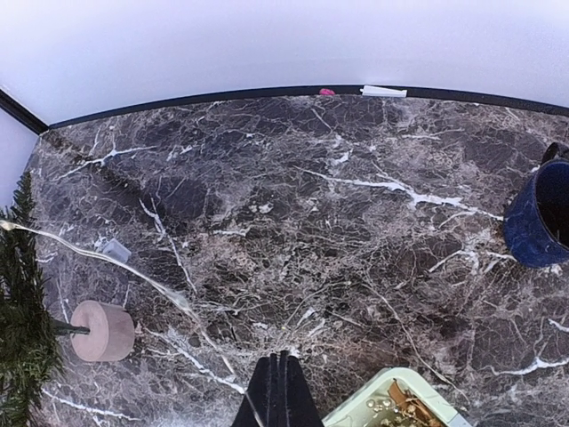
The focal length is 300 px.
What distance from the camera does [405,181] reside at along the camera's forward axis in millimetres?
317

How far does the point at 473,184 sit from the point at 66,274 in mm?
586

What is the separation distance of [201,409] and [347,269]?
22.4cm

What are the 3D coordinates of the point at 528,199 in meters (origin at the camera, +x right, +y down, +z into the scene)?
(0.221, -0.013, 0.203)

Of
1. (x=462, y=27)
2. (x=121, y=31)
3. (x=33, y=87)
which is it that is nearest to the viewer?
(x=462, y=27)

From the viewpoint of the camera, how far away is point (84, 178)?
467 millimetres

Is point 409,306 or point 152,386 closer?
point 409,306

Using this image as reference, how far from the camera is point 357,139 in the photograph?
0.351 metres

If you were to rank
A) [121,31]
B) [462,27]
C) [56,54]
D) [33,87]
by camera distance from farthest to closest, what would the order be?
1. [33,87]
2. [56,54]
3. [121,31]
4. [462,27]

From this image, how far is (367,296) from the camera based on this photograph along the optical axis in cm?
28.6

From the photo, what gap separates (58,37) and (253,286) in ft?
1.656

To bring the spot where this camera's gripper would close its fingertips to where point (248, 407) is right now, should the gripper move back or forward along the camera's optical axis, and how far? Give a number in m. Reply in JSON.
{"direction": "back", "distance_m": 0.031}

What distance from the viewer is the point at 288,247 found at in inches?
12.84

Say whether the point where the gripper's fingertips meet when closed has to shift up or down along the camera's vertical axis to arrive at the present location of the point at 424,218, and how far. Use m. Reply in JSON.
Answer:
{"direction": "up", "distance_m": 0.047}

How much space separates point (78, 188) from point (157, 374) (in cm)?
35.4

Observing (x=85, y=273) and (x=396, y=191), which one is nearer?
(x=396, y=191)

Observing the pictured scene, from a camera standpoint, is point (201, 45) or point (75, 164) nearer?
point (201, 45)

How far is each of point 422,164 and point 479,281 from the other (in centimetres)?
14.5

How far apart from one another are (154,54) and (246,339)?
16.44 inches

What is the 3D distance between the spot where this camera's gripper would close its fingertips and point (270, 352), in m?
0.216

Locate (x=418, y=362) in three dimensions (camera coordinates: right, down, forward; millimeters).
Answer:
(137, 143, 249)

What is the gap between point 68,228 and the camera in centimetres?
43.8

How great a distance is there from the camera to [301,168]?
0.357 metres

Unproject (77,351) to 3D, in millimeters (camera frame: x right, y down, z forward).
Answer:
(-246, 170, 295)

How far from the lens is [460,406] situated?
0.717ft

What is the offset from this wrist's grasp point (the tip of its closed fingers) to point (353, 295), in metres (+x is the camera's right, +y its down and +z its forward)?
(0.076, 0.030, 0.197)

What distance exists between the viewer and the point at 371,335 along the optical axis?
0.271m
